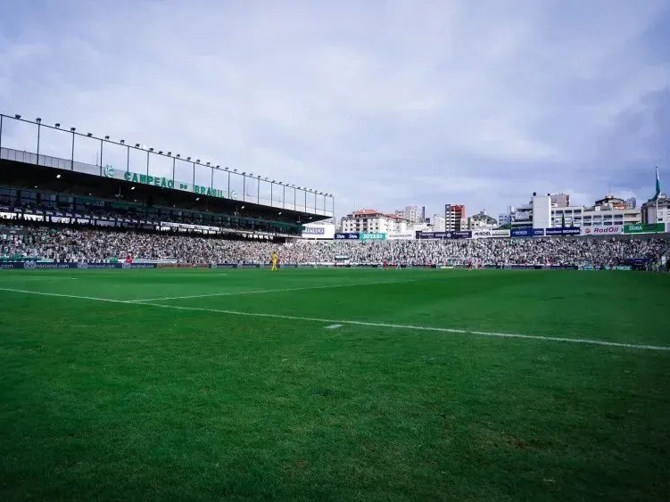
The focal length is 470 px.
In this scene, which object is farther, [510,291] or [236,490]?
[510,291]

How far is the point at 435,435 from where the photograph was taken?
3718 millimetres

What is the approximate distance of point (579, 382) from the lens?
5.52 m

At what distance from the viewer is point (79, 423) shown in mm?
3744

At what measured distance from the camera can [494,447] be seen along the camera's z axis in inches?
140

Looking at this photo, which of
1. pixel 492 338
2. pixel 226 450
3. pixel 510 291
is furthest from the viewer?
pixel 510 291

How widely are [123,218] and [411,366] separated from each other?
6661 cm

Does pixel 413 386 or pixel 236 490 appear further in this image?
pixel 413 386

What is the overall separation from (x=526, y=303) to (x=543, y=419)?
1247cm

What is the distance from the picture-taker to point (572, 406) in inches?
182

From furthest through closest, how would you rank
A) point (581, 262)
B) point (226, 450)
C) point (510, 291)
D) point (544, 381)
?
point (581, 262)
point (510, 291)
point (544, 381)
point (226, 450)

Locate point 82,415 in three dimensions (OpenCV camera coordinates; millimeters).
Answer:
(-2194, 1427, 3935)

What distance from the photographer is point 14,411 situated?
13.0 ft

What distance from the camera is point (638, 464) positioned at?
3.33m

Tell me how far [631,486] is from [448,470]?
109cm

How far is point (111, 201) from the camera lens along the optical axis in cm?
6529

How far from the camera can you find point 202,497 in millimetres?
2665

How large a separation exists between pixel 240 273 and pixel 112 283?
2042 centimetres

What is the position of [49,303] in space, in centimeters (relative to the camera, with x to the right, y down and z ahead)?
(-831, 154, 1312)

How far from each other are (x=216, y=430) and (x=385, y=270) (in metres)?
58.4

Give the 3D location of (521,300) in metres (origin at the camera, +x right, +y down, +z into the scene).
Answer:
(6.64, 1.76, 17.22)

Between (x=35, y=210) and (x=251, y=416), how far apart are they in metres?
62.5

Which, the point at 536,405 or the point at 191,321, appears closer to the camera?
the point at 536,405
